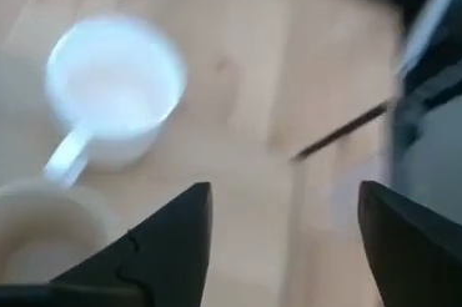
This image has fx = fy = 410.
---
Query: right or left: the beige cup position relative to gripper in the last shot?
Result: left
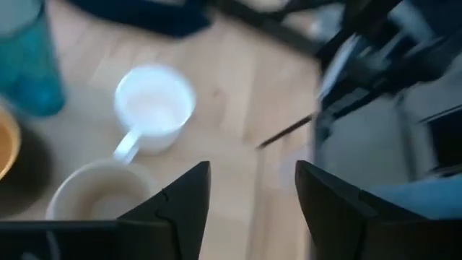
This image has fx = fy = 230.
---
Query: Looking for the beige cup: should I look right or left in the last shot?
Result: left
